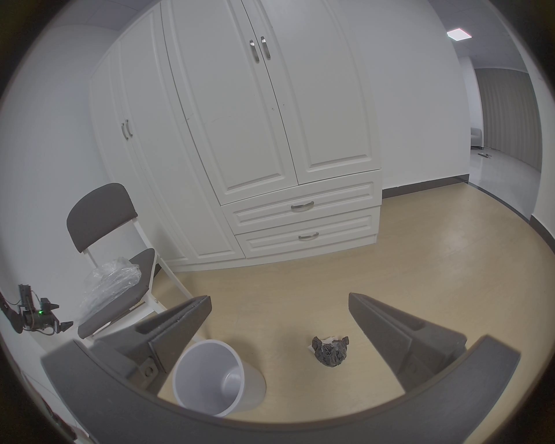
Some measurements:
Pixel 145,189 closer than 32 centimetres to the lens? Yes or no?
No

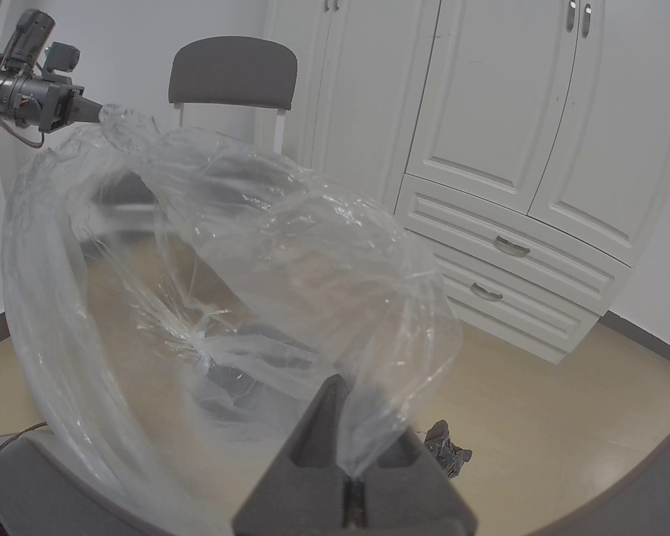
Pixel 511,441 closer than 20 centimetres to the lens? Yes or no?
No

